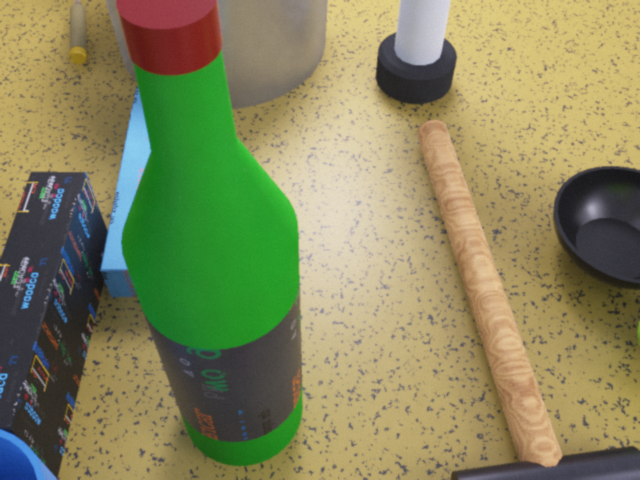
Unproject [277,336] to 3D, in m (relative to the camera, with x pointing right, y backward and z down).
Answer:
(-0.020, -0.325, 0.045)

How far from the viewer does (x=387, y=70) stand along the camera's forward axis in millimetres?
606

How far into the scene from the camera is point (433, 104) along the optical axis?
625mm

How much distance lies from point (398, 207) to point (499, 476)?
22.5 cm

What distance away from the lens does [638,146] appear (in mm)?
596

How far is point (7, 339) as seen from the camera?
0.39 meters

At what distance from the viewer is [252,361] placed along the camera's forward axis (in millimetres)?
327

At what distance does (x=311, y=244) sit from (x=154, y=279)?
0.847 feet

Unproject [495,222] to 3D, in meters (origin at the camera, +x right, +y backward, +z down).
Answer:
(0.136, -0.546, -0.014)

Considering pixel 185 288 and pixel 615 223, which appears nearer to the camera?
pixel 185 288

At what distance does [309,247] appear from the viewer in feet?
1.74

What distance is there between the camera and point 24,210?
443 mm

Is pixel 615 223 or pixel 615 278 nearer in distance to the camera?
pixel 615 278

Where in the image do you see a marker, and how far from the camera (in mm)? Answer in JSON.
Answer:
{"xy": [78, 34], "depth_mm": 656}

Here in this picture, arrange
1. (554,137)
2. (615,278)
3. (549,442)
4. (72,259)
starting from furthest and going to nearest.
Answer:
(554,137), (615,278), (72,259), (549,442)

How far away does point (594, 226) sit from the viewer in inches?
21.22

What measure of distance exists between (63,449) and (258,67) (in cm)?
33.2
